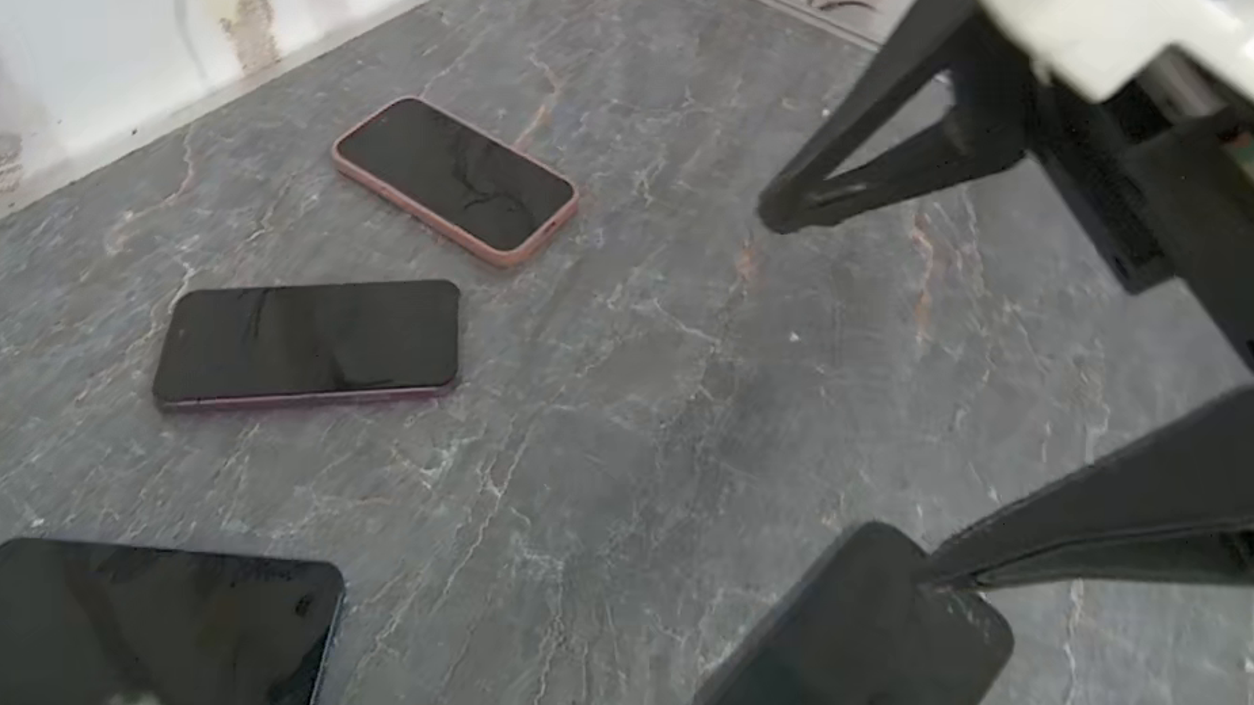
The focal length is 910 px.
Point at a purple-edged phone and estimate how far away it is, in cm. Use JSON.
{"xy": [290, 343], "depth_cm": 45.9}
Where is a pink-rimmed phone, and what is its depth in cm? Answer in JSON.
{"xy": [416, 156], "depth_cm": 56.6}
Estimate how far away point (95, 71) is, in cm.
58.5
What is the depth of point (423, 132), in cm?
58.3
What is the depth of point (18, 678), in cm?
34.1
